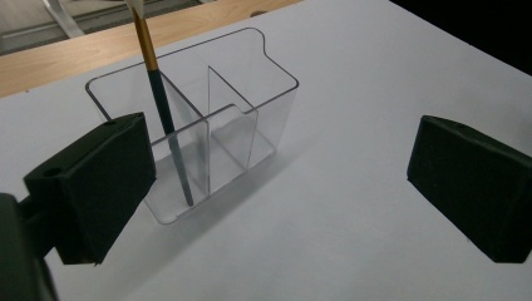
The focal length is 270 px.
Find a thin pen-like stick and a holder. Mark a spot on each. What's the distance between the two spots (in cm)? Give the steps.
Thin pen-like stick: at (141, 26), depth ≈ 15.5 cm
Holder: at (230, 88), depth ≈ 19.9 cm
Gap in the image plane ≈ 5.2 cm
Depth gap = 19.9 − 15.5 = 4.4 cm
Distance = √(gap in the image plane² + depth gap²) = √(5.2² + 4.4²) = 6.8 cm
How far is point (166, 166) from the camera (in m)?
0.155
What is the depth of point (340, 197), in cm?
25.2
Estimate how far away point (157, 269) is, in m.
0.193
